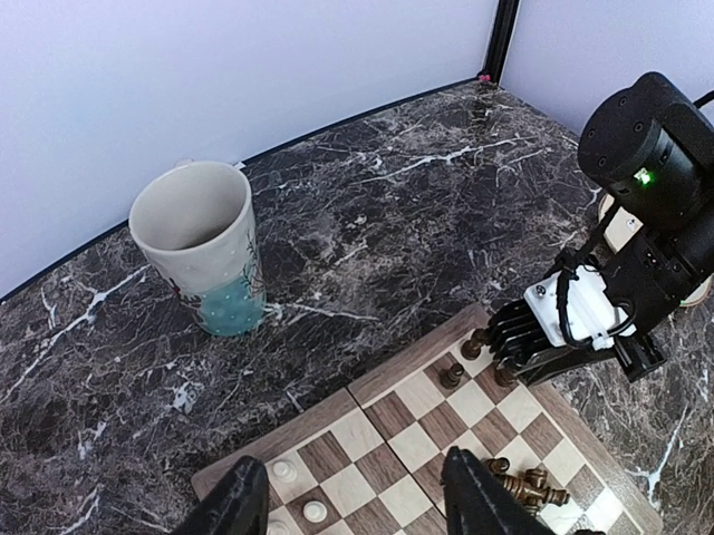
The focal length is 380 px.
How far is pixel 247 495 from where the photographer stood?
0.07m

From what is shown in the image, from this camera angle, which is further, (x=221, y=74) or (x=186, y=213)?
(x=221, y=74)

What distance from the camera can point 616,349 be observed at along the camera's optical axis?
193mm

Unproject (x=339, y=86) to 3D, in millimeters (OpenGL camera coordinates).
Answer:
(-12, 274, -530)

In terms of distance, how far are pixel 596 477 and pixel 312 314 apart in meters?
0.29

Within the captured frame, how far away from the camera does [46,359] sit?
313 mm

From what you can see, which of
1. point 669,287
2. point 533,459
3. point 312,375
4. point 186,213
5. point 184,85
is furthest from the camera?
point 184,85

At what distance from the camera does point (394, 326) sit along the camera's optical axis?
35.0 centimetres

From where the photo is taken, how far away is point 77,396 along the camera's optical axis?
0.29 metres

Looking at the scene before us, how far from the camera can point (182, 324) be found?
347 mm

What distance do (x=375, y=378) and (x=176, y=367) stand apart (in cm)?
18.1

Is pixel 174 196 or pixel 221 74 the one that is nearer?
pixel 174 196

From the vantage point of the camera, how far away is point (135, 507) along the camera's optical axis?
241mm

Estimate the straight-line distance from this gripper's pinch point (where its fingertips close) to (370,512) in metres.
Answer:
0.18

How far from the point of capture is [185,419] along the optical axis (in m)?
0.29

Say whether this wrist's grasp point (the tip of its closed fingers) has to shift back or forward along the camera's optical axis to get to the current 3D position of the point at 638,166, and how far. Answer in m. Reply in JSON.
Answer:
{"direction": "forward", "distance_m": 0.045}

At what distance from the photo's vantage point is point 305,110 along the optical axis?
526 mm

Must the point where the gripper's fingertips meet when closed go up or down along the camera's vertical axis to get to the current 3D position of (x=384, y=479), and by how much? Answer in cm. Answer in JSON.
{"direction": "down", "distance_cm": 9.8}

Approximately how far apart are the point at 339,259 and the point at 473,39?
556mm

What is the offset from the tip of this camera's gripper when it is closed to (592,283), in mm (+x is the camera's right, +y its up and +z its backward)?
(143, 45, -104)

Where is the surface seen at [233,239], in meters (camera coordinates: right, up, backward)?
(-0.075, 0.020, -0.244)

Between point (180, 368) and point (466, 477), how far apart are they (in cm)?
30.8

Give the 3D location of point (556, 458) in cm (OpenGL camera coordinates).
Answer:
(16.6, -15.1, -24.9)

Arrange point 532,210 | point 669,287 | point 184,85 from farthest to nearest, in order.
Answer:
point 532,210, point 184,85, point 669,287

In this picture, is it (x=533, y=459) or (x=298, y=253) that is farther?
(x=298, y=253)

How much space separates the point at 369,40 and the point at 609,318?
50.2 cm

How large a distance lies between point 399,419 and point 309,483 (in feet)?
0.27
